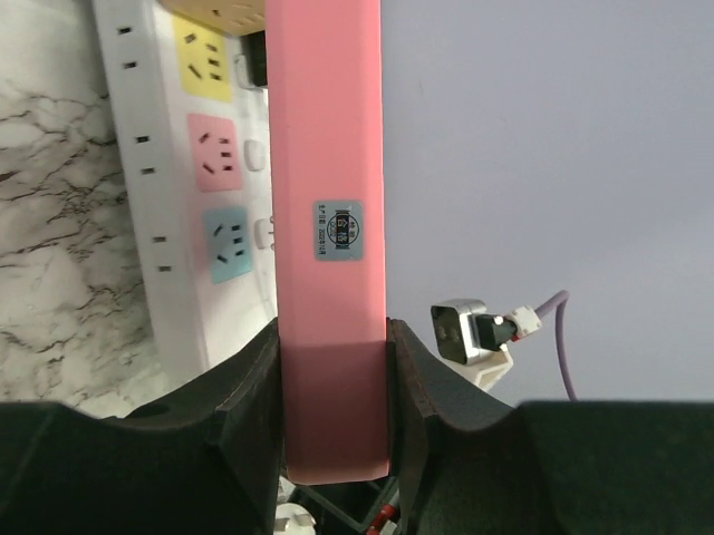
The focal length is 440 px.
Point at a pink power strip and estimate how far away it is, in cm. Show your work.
Position in the image: (324, 41)
Edges: (276, 242), (383, 240)
Span in pixels = sqrt((383 - 276)^2 + (242 - 240)^2) = 107 px
True span ≈ 2.9 cm
Depth = focal length * true span / span in pixels = 440 * 2.9 / 107 = 11.9 cm
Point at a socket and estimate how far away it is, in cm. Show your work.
Position in the image: (214, 145)
Edges: (210, 116), (220, 190)
Span in pixels = sqrt((220 - 210)^2 + (190 - 116)^2) = 75 px
True span ≈ 3.4 cm
Depth = focal length * true span / span in pixels = 440 * 3.4 / 75 = 19.9 cm
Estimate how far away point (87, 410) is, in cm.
19.5
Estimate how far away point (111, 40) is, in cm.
17.3
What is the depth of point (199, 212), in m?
0.194
